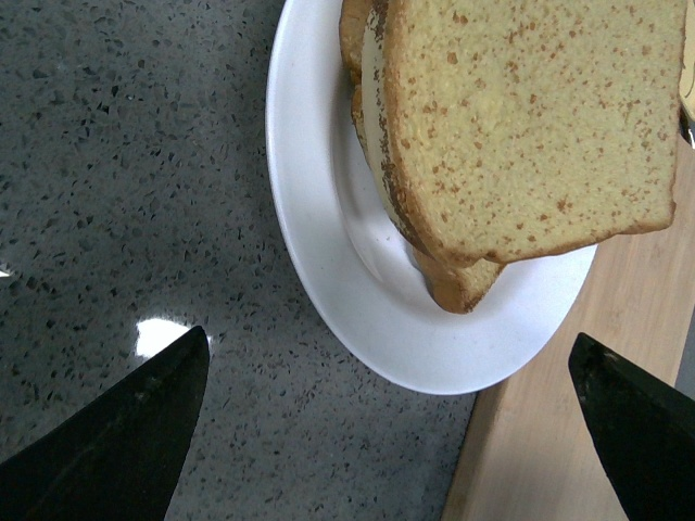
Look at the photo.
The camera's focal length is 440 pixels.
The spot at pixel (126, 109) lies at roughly 127 millimetres from the camera.
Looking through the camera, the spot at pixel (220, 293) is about 149 millimetres away.
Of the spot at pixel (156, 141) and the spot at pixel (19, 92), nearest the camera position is the spot at pixel (19, 92).
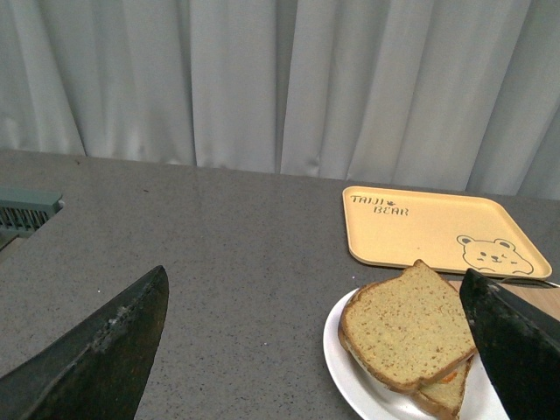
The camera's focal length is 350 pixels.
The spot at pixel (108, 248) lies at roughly 531 millimetres from the camera.
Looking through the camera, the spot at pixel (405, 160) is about 720 millimetres away.
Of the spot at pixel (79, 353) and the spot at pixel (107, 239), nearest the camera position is the spot at pixel (79, 353).
